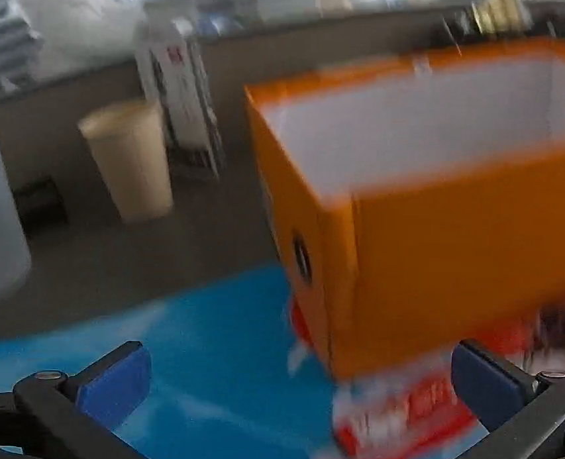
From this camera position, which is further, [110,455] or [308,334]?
[308,334]

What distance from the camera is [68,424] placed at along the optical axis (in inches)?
2.87

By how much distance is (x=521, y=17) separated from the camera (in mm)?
515

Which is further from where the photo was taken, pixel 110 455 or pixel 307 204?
pixel 307 204

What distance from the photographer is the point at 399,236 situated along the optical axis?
20.0 cm

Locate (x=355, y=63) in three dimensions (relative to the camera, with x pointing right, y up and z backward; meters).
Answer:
(0.080, 0.185, -0.528)

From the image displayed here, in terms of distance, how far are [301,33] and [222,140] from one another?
0.478 feet

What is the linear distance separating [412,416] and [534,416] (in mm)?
150

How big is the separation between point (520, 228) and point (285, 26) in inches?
14.76

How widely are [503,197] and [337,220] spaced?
7.6cm

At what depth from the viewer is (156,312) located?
31.7 centimetres

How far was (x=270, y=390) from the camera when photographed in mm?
244

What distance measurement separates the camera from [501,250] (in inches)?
8.43

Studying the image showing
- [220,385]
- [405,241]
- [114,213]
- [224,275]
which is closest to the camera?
[405,241]

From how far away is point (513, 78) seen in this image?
15.22 inches

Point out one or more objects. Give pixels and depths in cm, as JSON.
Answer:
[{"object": "orange box", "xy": [514, 225], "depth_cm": 20.9}, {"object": "paper cup", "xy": [134, 159], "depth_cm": 40.7}]

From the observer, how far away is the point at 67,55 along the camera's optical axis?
0.468 meters

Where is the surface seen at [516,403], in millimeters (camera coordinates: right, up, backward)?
(48, -36, -89)
